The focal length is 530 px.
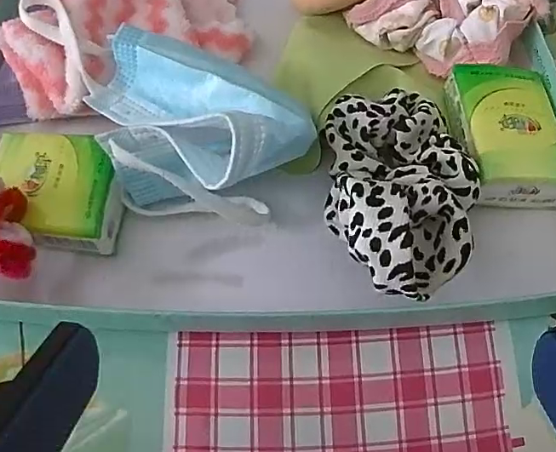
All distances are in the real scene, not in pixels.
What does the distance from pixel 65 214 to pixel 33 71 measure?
0.238 feet

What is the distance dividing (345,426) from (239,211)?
88 mm

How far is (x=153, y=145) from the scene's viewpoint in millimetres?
181

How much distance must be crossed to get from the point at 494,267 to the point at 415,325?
4.2 cm

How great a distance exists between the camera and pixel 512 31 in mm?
219

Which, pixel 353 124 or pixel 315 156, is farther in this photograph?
pixel 315 156

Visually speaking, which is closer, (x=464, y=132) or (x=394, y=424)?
(x=394, y=424)

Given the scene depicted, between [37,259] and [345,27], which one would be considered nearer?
[37,259]

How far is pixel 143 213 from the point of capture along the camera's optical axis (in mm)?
209

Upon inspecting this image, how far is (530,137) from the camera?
0.638 feet

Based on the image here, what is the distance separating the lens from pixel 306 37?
245 millimetres

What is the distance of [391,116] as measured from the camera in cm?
19.7

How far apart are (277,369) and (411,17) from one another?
0.556 ft

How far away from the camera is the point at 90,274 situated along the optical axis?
20.5 cm

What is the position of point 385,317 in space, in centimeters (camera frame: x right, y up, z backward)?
(3.7, -3.2, -17.6)

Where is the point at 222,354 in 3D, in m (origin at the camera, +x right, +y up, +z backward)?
(-0.021, -0.048, -0.191)

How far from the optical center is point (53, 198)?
19.3cm

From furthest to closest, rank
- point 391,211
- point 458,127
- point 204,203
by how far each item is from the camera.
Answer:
point 458,127
point 204,203
point 391,211

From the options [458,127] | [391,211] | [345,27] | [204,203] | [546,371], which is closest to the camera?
[546,371]

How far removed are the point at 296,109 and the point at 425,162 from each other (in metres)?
0.05

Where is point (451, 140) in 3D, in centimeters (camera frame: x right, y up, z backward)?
(6.6, 3.2, -19.1)

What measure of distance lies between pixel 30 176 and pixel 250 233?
0.310 feet

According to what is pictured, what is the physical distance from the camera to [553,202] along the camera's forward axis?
0.20 meters
